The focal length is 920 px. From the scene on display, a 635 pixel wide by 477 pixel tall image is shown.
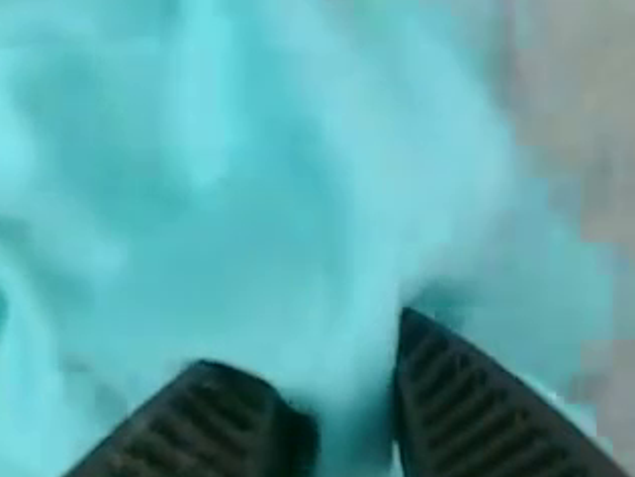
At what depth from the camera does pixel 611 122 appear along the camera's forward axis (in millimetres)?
263

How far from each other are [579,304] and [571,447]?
0.159 metres

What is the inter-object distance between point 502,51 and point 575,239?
0.058 metres

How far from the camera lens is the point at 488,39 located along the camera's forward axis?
0.838 ft

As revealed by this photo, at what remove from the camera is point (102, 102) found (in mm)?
209

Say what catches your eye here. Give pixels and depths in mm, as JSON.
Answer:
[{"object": "teal shirt", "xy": [75, 170], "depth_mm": 205}]

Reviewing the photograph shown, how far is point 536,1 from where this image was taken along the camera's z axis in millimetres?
259

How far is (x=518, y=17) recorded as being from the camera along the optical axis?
258 mm

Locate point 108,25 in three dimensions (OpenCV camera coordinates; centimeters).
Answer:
(-4.7, -4.9, 21.3)

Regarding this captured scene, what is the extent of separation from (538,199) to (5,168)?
0.138m

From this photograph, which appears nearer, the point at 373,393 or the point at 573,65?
the point at 373,393

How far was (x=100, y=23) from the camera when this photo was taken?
21.2 centimetres

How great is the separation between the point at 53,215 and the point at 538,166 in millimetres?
131

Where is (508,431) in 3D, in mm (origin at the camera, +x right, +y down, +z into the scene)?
(22, 22, 103)

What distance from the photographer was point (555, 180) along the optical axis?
25.7cm

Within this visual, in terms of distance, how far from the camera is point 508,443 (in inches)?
3.99
